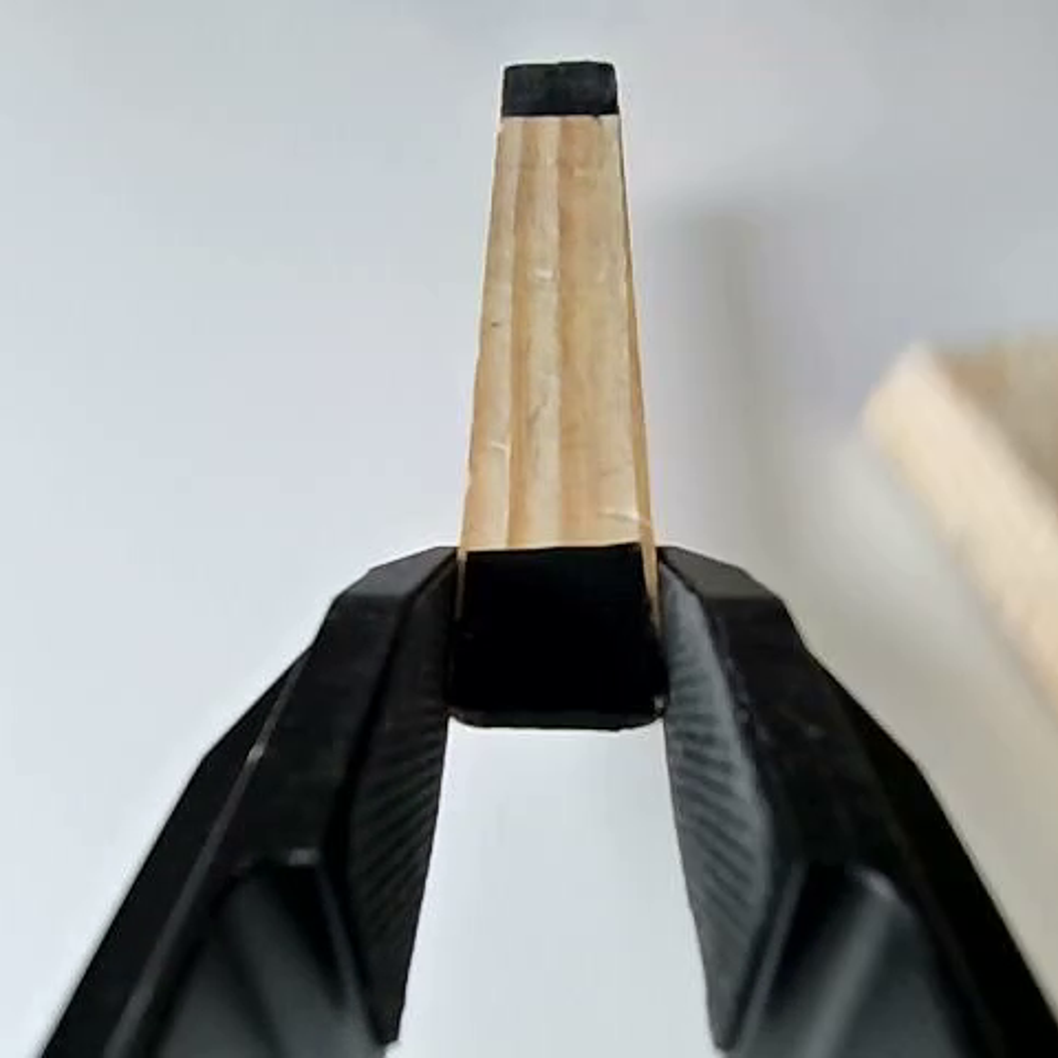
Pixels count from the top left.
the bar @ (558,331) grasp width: 28 mm
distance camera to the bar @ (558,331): 118 mm
